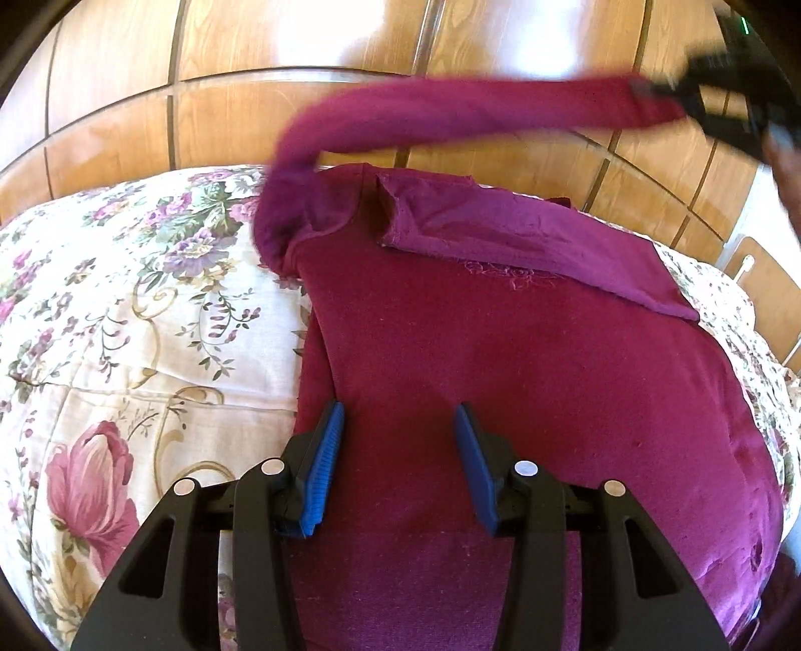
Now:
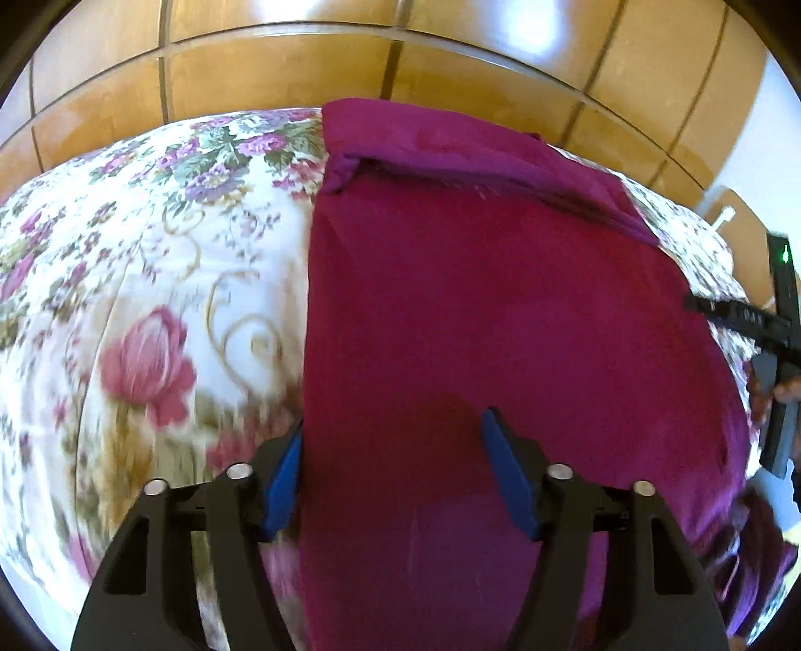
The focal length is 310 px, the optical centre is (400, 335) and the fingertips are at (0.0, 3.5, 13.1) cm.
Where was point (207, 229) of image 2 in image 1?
[174, 317]
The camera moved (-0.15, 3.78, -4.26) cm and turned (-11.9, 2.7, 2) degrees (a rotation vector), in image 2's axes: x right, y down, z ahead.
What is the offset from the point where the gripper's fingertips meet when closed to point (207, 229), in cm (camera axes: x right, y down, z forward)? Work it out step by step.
In image 1: (174, 317)
Lens distortion: large, but it mostly cancels out here
Corrected for the turn = (174, 317) rotated by (11.9, -2.7, -2) degrees = (141, 258)
Disparity in x = 141 - 207 = -66 px
Pixels from centre = 141 - 400 = -259 px
Depth = (focal length * move right - pixels from centre * move ahead) / disparity = (310 * (-0.15) - (-259) * (-4.26)) / (-66) = (-46.5 - 1103.34) / (-66) = -1149.84 / (-66) = 17.4 cm
Right of the camera: about -13.4 cm
Down from the camera: about -7.3 cm
From the fingertips = (right, down, depth) - fingertips = (-13.4, -7.3, 17.4) - (0.0, 3.5, 13.1) = (-13.4, -10.8, 4.3) cm
If I closed now, would that point be between the fingertips? no
